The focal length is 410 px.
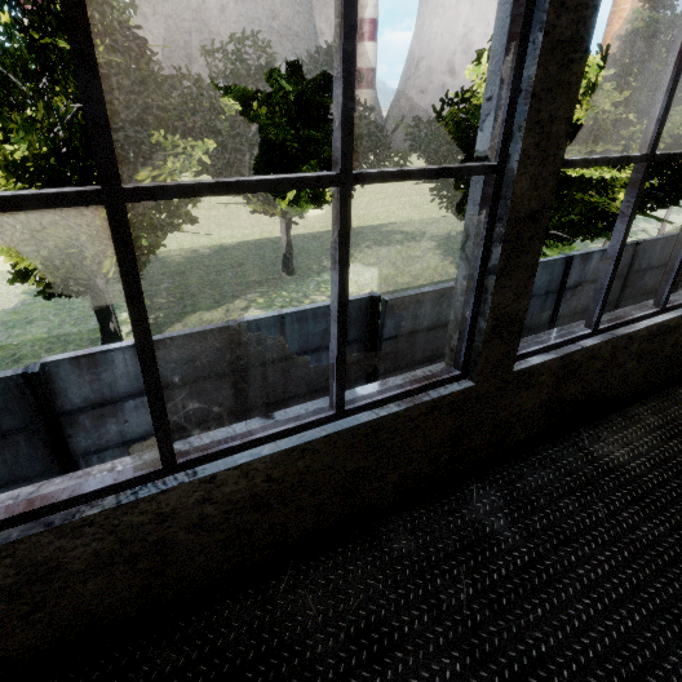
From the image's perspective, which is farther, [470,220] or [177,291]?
[177,291]

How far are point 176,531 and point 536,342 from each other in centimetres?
265

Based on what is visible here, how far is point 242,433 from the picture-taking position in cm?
218

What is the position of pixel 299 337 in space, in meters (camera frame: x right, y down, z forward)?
(-0.80, -0.07, 7.76)

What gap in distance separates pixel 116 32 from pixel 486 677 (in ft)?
37.5

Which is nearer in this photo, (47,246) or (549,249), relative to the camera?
(47,246)

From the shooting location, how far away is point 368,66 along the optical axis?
73.4 metres

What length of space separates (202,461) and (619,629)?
2394 mm

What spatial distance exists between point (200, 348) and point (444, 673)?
18.7 feet

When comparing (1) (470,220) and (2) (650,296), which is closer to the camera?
(1) (470,220)

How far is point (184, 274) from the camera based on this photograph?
19.5m

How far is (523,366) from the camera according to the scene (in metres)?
2.96

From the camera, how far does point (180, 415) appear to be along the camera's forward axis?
23.8ft

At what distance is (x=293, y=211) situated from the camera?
54.3 ft

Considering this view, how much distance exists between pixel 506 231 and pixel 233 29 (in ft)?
228

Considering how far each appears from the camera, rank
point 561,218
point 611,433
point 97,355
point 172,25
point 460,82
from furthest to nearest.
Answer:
point 460,82 → point 172,25 → point 561,218 → point 97,355 → point 611,433

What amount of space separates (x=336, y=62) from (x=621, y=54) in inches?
505

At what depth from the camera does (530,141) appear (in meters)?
2.07

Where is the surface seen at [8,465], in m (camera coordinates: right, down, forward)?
(-5.03, 1.88, 6.10)

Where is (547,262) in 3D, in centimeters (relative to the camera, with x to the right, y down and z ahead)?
(504, -194, 1037)

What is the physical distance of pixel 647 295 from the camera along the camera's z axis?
13.5 m

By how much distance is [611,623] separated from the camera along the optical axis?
8.00 ft

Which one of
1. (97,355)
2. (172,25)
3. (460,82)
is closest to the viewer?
(97,355)
